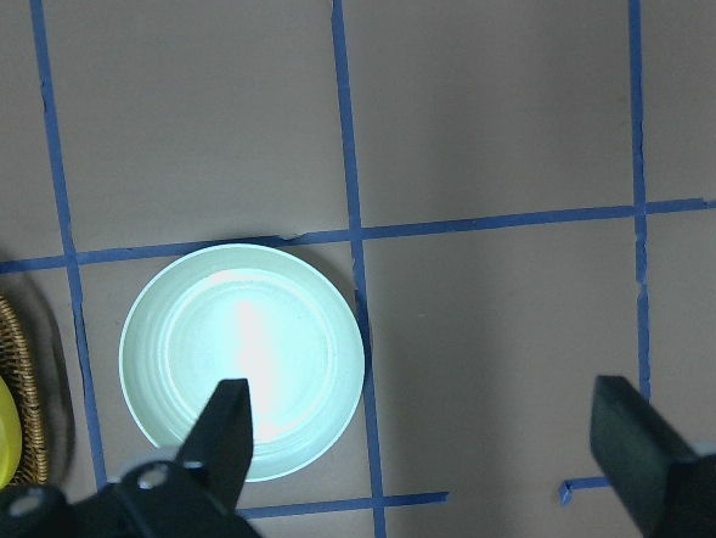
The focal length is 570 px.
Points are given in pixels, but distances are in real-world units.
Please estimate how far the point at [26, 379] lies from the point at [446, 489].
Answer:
roughly 359 mm
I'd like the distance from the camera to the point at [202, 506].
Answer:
roughly 92 mm
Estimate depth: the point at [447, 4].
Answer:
roughly 449 mm
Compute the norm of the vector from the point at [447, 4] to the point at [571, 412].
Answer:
roughly 358 mm
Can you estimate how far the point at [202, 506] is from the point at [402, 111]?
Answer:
roughly 409 mm
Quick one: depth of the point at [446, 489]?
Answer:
roughly 502 mm
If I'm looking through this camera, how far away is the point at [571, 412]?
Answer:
roughly 490 mm
